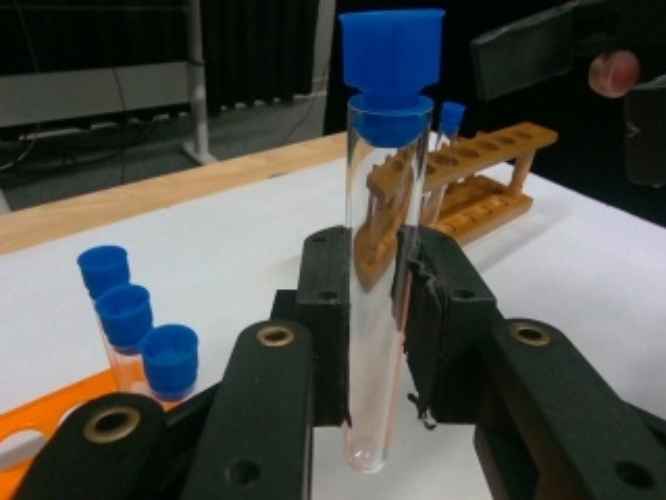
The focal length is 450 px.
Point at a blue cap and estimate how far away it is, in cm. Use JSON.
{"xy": [169, 346], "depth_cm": 13.2}
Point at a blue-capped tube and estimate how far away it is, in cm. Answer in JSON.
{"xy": [390, 36], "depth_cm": 5.8}
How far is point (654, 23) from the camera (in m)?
0.160
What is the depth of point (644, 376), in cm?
30.1
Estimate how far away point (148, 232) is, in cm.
37.5
